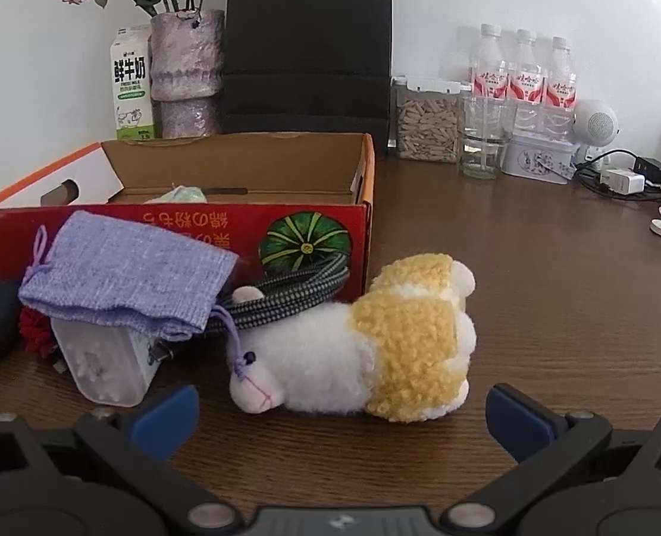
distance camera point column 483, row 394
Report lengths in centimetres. 22.2 cm
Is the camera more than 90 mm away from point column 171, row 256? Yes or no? yes
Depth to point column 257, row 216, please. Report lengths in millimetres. 269 mm
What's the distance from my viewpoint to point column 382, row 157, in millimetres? 654 mm
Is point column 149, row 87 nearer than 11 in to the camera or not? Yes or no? no
